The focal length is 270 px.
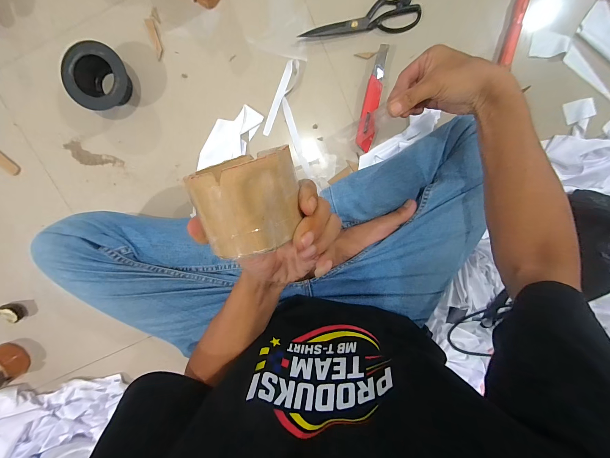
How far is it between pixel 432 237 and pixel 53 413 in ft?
2.98

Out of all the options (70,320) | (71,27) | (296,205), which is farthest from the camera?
(70,320)

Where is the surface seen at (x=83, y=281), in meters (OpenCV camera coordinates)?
(-0.335, 0.080, 0.403)

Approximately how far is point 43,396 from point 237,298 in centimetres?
68.2

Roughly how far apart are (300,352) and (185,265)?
0.763 feet

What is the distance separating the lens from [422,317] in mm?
465

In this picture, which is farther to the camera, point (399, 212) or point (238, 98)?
point (238, 98)

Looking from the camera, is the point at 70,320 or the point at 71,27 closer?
the point at 71,27

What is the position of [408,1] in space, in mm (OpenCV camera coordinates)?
(191, -418, 492)

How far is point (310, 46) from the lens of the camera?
50.3 centimetres

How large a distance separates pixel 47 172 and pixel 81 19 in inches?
11.57

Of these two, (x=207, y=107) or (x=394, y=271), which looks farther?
(x=207, y=107)

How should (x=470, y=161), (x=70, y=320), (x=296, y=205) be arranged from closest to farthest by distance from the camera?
(x=296, y=205) < (x=470, y=161) < (x=70, y=320)

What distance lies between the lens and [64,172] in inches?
21.16

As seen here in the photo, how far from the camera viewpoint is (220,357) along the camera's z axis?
343 millimetres

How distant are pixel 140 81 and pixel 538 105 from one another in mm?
769

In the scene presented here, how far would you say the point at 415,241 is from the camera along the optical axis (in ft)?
1.43

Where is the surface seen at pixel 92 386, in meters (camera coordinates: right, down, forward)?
(-0.494, 0.365, 0.620)

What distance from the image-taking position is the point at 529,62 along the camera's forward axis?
1.675 ft

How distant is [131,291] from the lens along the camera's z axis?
414 millimetres

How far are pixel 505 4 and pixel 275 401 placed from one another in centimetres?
75.3

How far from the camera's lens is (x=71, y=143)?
526 mm

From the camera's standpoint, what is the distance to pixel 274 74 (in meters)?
0.51
